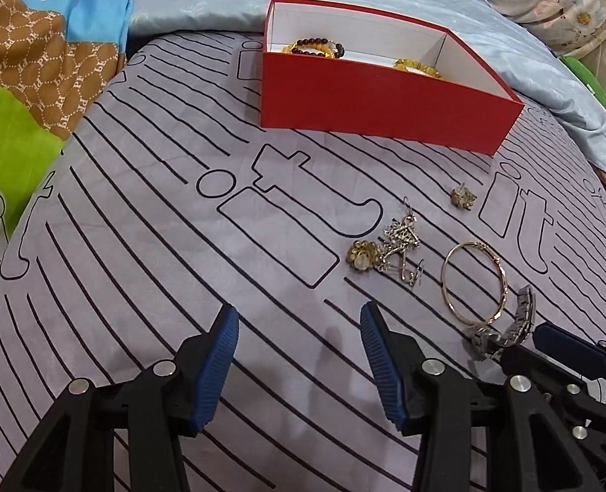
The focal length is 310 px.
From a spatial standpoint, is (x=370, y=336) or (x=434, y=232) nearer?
(x=370, y=336)

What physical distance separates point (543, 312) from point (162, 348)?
0.825 feet

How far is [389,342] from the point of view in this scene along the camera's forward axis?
9.4 cm

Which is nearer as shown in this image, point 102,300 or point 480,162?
point 102,300

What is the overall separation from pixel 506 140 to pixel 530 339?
22.6 cm

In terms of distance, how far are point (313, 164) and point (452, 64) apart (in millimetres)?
257

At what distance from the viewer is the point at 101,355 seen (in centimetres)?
12.8

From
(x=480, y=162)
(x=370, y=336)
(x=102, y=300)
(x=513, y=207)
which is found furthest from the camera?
(x=480, y=162)

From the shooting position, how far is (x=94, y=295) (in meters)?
0.142

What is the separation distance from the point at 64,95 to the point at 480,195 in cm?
45.8

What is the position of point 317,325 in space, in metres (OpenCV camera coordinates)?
(0.008, 0.041, 0.156)

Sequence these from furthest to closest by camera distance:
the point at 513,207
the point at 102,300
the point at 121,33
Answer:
the point at 121,33
the point at 513,207
the point at 102,300

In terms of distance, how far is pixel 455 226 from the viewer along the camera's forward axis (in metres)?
0.201

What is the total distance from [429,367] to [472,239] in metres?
0.152

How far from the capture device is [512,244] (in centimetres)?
20.0

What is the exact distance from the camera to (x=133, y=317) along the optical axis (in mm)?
141

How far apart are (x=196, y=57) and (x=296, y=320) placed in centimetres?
30.1

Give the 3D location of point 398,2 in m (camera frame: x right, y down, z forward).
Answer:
(0.182, -0.452, 0.419)

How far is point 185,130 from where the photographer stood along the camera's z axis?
0.214m

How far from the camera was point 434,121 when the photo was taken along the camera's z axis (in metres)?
0.220

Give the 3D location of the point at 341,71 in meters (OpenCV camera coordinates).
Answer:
(0.027, -0.118, 0.183)

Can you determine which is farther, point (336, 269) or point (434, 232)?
point (434, 232)

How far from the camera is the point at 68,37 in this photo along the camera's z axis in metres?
0.237
